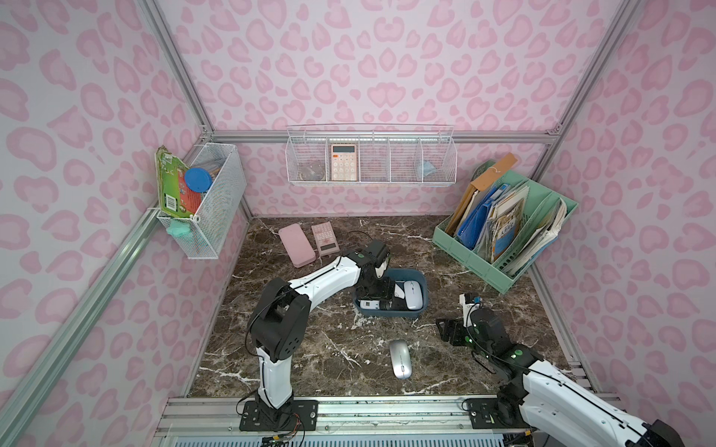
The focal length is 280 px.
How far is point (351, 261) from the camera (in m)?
0.661
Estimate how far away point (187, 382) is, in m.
0.852
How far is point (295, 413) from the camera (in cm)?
74.2
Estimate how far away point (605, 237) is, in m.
0.818
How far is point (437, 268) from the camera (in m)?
1.054
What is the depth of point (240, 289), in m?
1.003
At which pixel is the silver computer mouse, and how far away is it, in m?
(399, 353), 0.866 m
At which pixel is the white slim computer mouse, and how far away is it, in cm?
(414, 298), 95.2 cm
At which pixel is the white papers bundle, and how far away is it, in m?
(547, 236), 0.823 m
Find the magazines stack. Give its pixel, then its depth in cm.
(505, 218), 91.4 cm
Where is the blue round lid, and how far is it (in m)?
(200, 180), 0.759 m
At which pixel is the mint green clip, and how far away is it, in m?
(180, 228), 0.644 m
